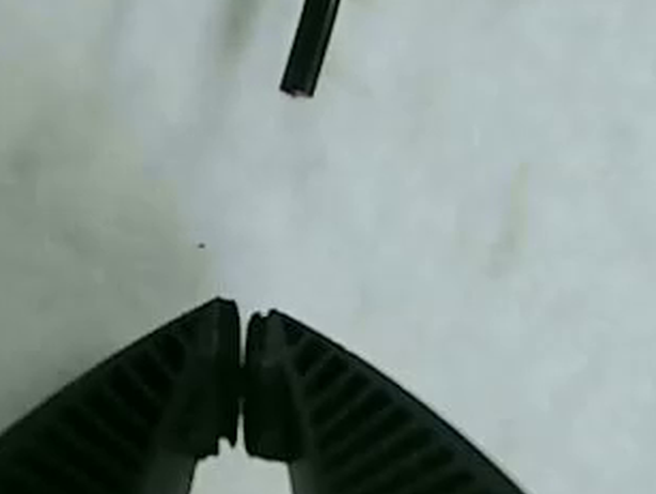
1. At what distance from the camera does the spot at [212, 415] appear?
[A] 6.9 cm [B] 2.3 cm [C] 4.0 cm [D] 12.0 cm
[D] 12.0 cm
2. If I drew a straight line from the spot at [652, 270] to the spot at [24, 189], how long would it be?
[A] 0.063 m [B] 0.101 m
[B] 0.101 m
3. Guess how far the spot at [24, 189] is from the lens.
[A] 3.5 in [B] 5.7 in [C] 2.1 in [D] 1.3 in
[B] 5.7 in
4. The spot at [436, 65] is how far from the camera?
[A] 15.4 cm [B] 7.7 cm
[A] 15.4 cm
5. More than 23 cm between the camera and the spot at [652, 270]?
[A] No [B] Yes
[A] No
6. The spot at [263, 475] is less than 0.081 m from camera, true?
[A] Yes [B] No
[B] No
